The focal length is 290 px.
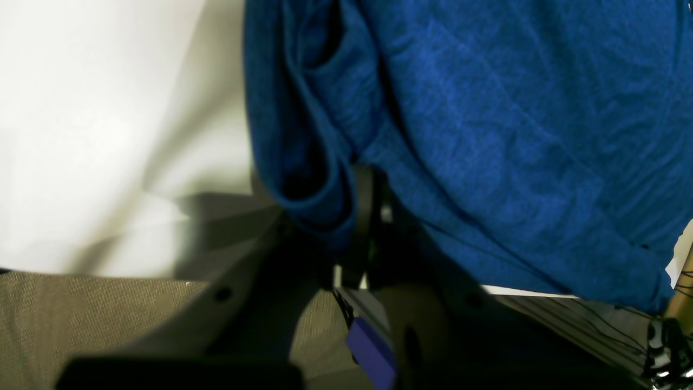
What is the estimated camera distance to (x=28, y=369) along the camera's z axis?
0.730m

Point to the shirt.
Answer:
(486, 108)

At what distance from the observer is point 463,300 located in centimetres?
6.3

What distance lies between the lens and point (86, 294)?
74.2 cm

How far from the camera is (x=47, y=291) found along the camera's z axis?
2.300 ft

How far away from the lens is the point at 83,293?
0.737 meters

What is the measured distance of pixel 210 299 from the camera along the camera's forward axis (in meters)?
0.060

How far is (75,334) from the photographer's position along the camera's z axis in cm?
75.7

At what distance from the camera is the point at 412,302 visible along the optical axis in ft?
0.258
